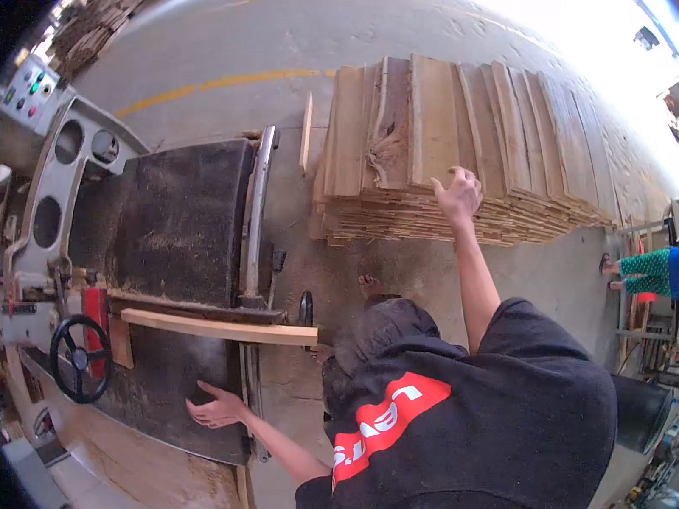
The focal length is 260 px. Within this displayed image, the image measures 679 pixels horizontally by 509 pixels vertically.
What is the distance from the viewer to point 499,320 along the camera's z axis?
300 mm

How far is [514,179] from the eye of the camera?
21.57 inches

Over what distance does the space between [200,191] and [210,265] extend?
194mm

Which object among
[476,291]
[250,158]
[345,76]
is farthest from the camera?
[345,76]

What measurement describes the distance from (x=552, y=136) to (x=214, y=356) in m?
1.123

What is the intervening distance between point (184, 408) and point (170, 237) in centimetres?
43.5

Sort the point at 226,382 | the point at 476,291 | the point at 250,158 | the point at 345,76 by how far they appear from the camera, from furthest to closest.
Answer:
the point at 345,76
the point at 250,158
the point at 226,382
the point at 476,291

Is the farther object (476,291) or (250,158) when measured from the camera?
(250,158)

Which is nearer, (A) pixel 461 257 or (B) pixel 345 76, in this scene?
(A) pixel 461 257

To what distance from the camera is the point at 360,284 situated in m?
1.404

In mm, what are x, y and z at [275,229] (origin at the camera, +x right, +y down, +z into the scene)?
(-369, -147, 1467)

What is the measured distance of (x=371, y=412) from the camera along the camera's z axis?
291 millimetres

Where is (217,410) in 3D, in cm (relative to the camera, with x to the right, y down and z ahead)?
(-29.6, 36.1, 48.5)

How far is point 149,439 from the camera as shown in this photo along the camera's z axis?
0.476 metres

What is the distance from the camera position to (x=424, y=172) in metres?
0.625

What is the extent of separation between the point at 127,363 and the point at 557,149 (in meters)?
1.410

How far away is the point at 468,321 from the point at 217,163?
2.223 ft

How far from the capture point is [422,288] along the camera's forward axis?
140.0 centimetres

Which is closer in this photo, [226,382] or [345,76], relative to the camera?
[226,382]

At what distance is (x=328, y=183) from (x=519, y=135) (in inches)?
23.20

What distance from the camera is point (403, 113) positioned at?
0.654m

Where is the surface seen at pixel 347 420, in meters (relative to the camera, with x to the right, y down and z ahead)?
(0.009, 0.249, 0.335)

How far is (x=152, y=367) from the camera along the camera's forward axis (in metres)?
0.506
